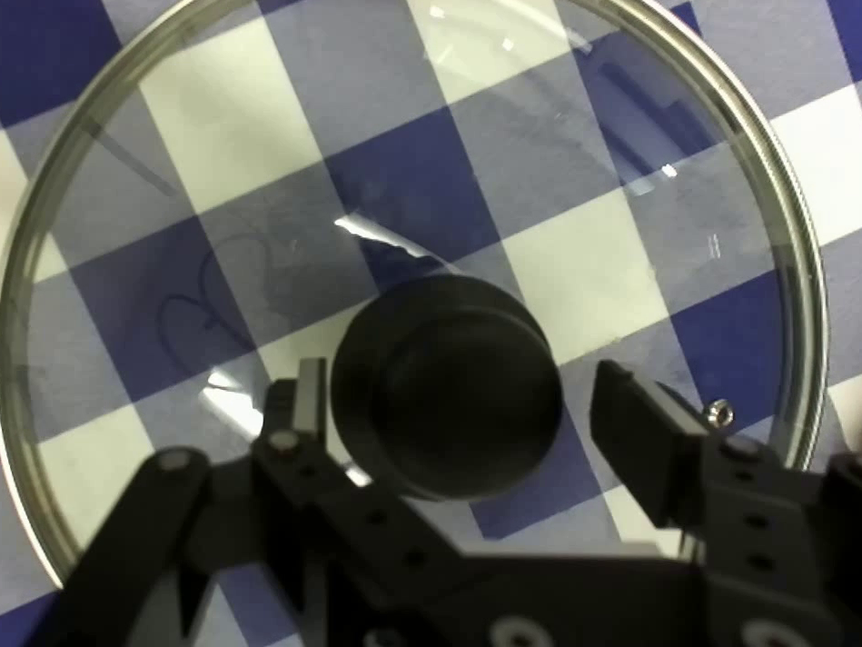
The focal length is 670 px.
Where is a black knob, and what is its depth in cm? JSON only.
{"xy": [447, 389], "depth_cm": 15.7}
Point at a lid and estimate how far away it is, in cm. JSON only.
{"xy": [330, 145], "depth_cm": 19.8}
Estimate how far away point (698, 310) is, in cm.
21.4
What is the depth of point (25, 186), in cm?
19.5
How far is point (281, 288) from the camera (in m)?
0.20
